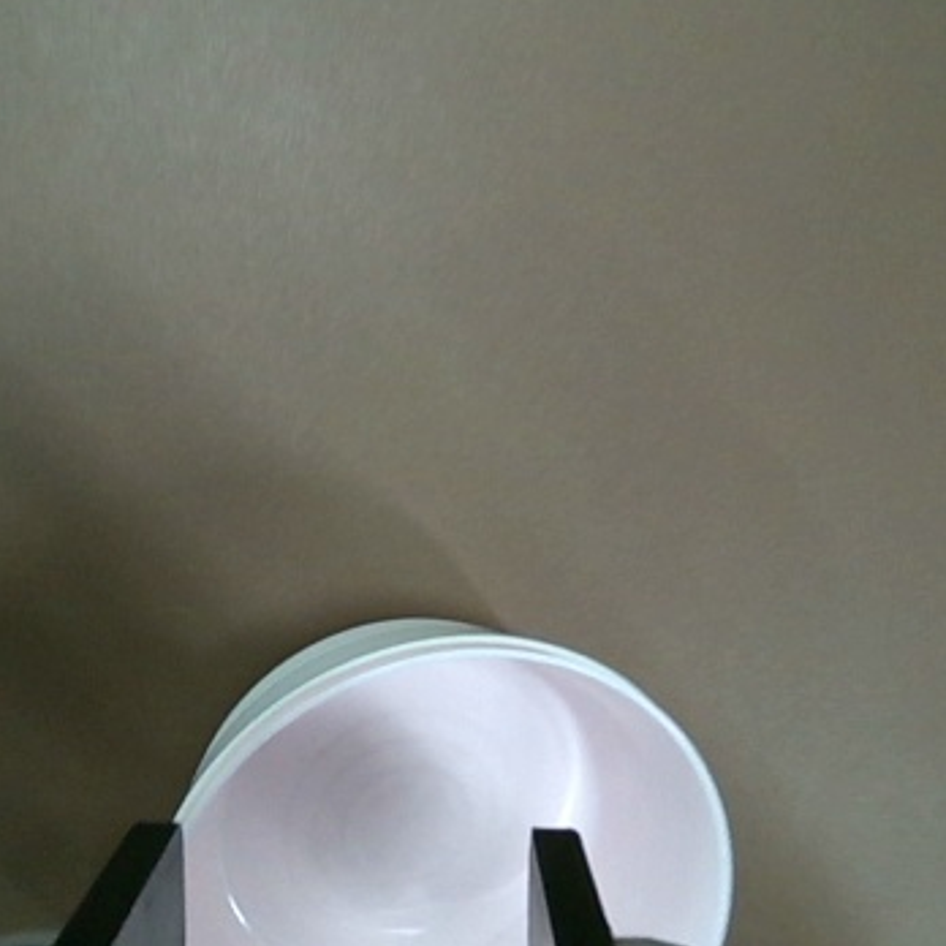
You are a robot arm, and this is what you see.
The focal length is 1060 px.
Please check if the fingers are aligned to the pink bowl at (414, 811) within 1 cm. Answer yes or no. no
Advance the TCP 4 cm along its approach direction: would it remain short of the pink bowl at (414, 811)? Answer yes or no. yes
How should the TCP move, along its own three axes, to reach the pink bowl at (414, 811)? 0.9 cm right / 2.1 cm down / 7.7 cm forward
